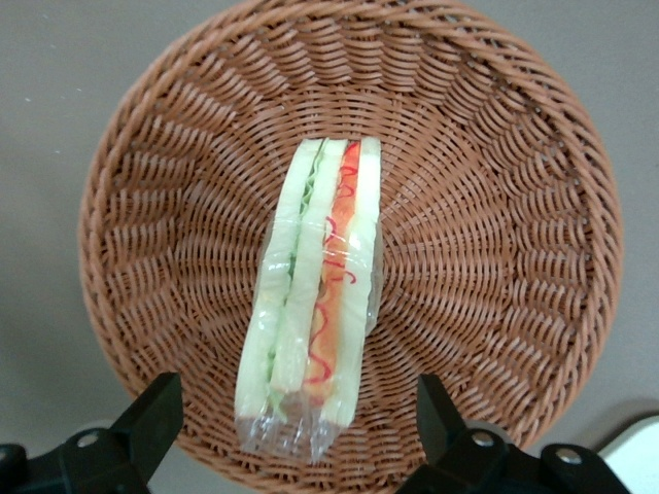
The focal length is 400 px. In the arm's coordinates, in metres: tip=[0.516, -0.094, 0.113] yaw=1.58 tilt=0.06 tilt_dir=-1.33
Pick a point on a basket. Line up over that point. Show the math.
Basket: pixel (494, 238)
Going straight down, the gripper lands at: (302, 380)
Offset right in the image ≈ 0.108 m
Offset up in the image ≈ 0.044 m
Image right, in the arm's axes = (cos(yaw), sin(yaw)) = (cos(1.58), sin(1.58)) = (-0.009, 1.000)
Image up, in the arm's axes = (-sin(yaw), cos(yaw)) = (-1.000, -0.009)
Move = offset right * image right + offset up * image up = 0.108 * (-0.009, 1.000) + 0.044 * (-1.000, -0.009) = (-0.045, 0.108) m
Goal = tip + move = (0.516, -0.094) + (-0.045, 0.108) = (0.471, 0.014) m
Length of the move = sqrt((-0.045)^2 + 0.108^2) = 0.117 m
Lined up before moving (within 0.02 m)? 0.117 >= 0.02, so no
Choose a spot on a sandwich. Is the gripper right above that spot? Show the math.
Sandwich: pixel (314, 298)
Going straight down, the gripper lands at: (302, 380)
Offset right in the image ≈ 0.005 m
Offset up in the image ≈ 0.033 m
Image right, in the arm's axes = (cos(yaw), sin(yaw)) = (cos(1.58), sin(1.58)) = (-0.009, 1.000)
Image up, in the arm's axes = (-sin(yaw), cos(yaw)) = (-1.000, -0.009)
Move = offset right * image right + offset up * image up = 0.005 * (-0.009, 1.000) + 0.033 * (-1.000, -0.009) = (-0.033, 0.005) m
Goal = tip + move = (0.516, -0.094) + (-0.033, 0.005) = (0.483, -0.089) m
Length of the move = sqrt((-0.033)^2 + 0.005^2) = 0.033 m
Lined up (within 0.02 m)? 0.033 >= 0.02, so no
